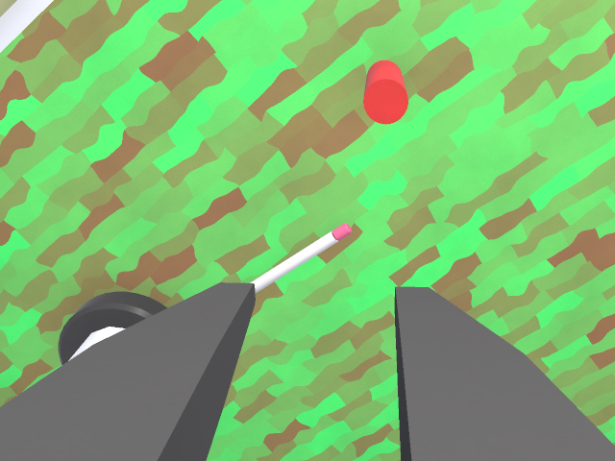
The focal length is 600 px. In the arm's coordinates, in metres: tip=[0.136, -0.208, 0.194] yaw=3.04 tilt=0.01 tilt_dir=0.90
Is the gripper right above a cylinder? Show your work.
Cylinder: at (385, 93)
Where the gripper would land: (359, 97)
Error right in the picture ≈ 0.015 m
Error up in the picture ≈ 0.016 m
Picture right, in the arm's axes = (cos(yaw), sin(yaw)) = (cos(3.04), sin(3.04)) = (-0.995, 0.101)
Picture up, in the arm's axes = (-sin(yaw), cos(yaw)) = (-0.101, -0.995)
Move = error right × picture right + error up × picture up = 0.015 × (-0.995, 0.101) + 0.016 × (-0.101, -0.995) = (-0.017, -0.014) m
Target = tip + move = (0.136, -0.208) + (-0.017, -0.014) = (0.119, -0.222) m
Distance to move = √((-0.017)² + (-0.014)²) = 0.022 m
Lined up (within 0.02 m)? 0.022 ≥ 0.02, so no
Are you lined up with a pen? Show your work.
Pen: at (302, 256)
Where the gripper would land: (359, 97)
Error right in the picture ≈ -0.038 m
Error up in the picture ≈ -0.108 m
Picture right, in the arm's axes = (cos(yaw), sin(yaw)) = (cos(3.04), sin(3.04)) = (-0.995, 0.101)
Picture up, in the arm's axes = (-sin(yaw), cos(yaw)) = (-0.101, -0.995)
Move = error right × picture right + error up × picture up = -0.038 × (-0.995, 0.101) + (-0.108) × (-0.101, -0.995) = (0.049, 0.104) m
Target = tip + move = (0.136, -0.208) + (0.049, 0.104) = (0.185, -0.104) m
Distance to move = √(0.049² + 0.104²) = 0.115 m
Lined up (within 0.02 m)? 0.115 ≥ 0.02, so no
